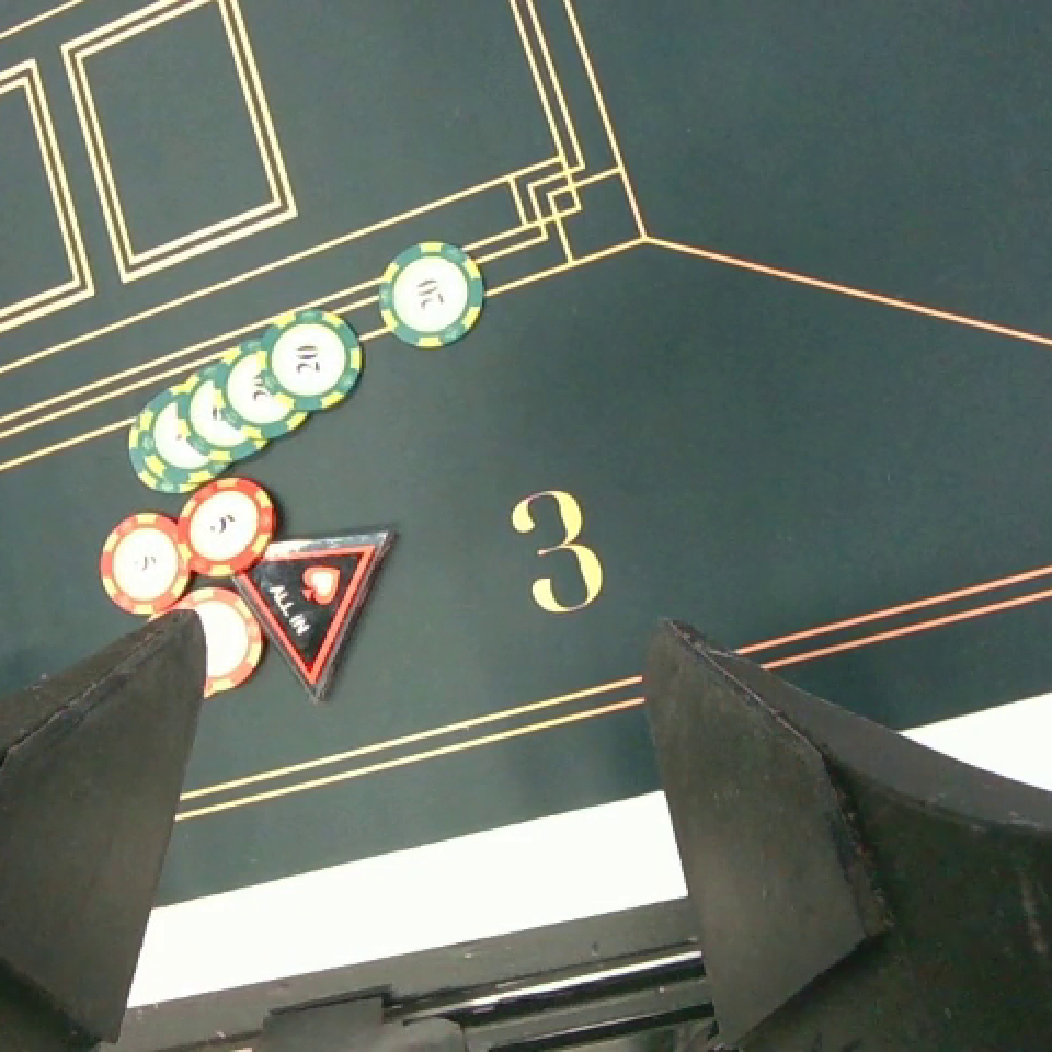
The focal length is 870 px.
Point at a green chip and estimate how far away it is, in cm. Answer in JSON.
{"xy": [432, 283], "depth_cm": 32.4}
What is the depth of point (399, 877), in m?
0.326
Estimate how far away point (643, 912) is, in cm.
31.2
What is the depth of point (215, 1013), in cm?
34.9
